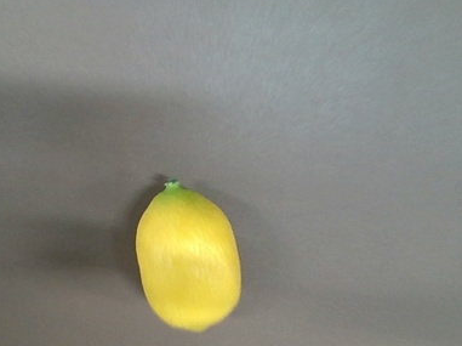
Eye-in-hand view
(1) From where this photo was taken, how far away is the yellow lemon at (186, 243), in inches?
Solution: Roughly 10.3 inches from the viewpoint.
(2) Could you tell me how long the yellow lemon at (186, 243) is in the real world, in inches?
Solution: 3.7 inches or so.
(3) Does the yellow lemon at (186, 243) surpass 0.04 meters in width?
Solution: Yes.
